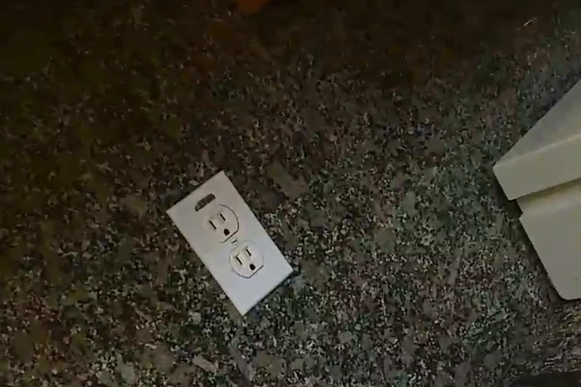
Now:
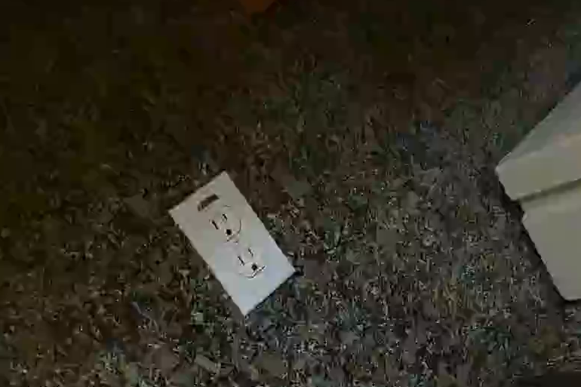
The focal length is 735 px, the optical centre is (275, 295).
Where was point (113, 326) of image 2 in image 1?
[111, 326]
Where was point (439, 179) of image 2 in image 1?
[437, 178]
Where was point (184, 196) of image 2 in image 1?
[181, 196]
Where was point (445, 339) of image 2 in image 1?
[443, 339]
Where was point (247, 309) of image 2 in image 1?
[244, 309]
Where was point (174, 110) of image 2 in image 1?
[171, 110]
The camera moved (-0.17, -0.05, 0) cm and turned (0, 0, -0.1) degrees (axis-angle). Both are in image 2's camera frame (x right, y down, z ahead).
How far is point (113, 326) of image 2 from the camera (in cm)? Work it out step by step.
Match in image 1: (111, 326)
Lens distortion: small
With the camera's turn undone = (111, 326) rotated by (0, 0, 0.1) degrees = (111, 326)
Shift in x = 111 − 113 = -2 px, too small to triangulate
Depth ≈ 58.7 cm
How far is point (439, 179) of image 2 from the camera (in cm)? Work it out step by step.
Match in image 1: (437, 178)
Lens distortion: small
With the camera's turn undone = (437, 178) rotated by (0, 0, 0.1) degrees = (437, 178)
Shift in x = 437 − 439 = -2 px, too small to triangulate
Depth ≈ 78.1 cm
